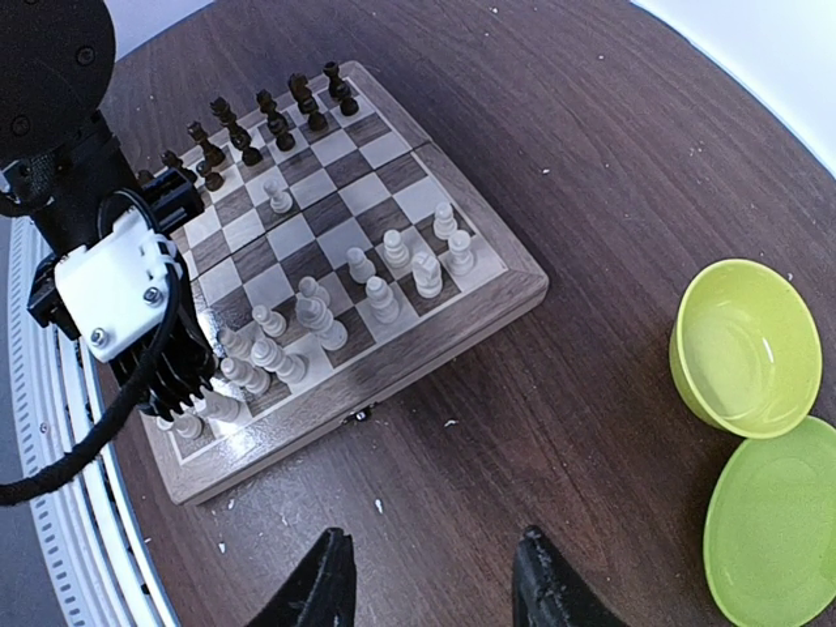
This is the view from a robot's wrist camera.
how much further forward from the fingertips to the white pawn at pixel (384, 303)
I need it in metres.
0.183m along the approach axis.
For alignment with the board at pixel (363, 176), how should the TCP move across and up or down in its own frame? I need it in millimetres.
Shift 48mm to the left and 51mm up.
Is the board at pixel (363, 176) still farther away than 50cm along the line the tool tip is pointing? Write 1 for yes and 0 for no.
0
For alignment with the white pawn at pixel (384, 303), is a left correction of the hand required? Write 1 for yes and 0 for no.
1
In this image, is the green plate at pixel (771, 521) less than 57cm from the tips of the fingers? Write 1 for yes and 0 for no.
1
